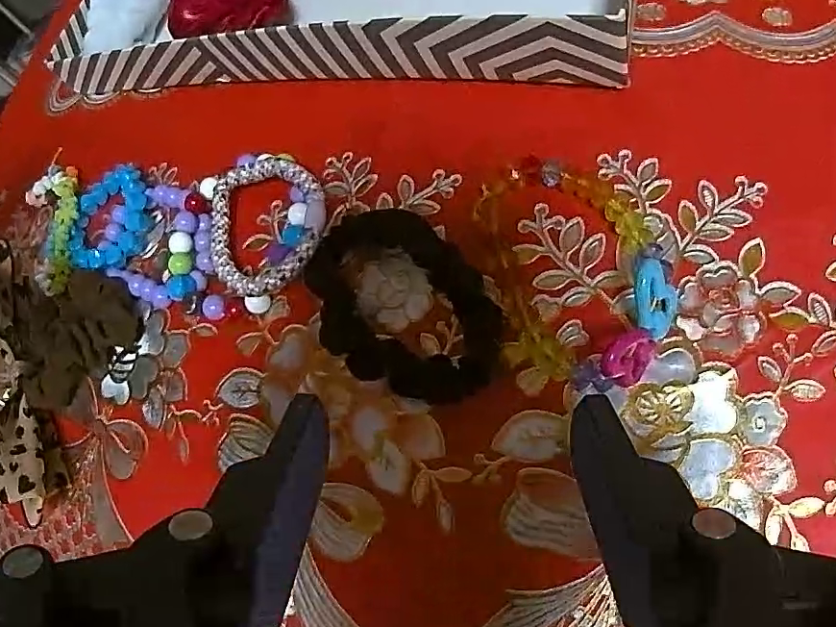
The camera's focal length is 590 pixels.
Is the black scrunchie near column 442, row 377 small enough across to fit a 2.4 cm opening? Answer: no
